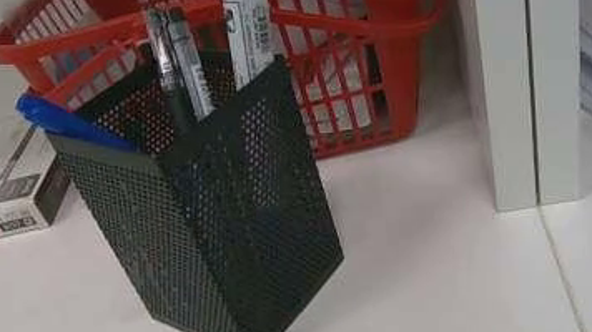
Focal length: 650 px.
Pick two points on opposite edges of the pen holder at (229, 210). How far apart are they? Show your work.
Physical size ≈ 13.1 cm
Edges: (144, 63), (292, 319)
Size in pixels = √((292 − 144)² + (319 − 63)²) = 296 px
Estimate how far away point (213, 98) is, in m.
0.295
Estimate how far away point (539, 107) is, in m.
0.275
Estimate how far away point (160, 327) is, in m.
0.314
